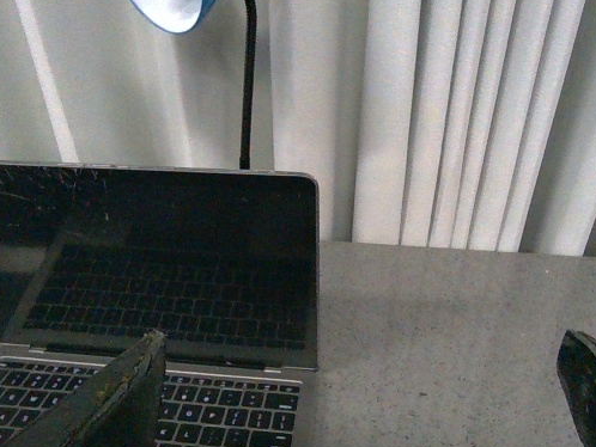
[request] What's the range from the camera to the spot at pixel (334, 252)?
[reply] 600 mm
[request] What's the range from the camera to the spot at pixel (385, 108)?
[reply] 519 mm
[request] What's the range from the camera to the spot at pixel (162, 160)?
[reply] 663 mm
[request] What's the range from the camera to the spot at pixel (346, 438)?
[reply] 368 mm
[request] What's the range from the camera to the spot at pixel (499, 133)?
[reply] 522 mm
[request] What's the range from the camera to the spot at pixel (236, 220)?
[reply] 307 mm
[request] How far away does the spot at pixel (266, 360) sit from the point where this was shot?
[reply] 418 mm
